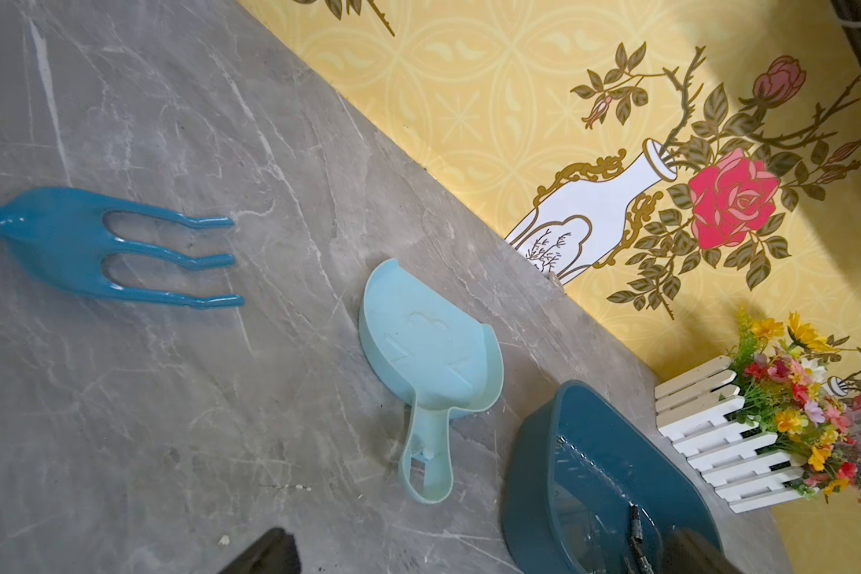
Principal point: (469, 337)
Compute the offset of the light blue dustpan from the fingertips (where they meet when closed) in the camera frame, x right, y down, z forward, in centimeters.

(-3.6, -3.1, 25.5)

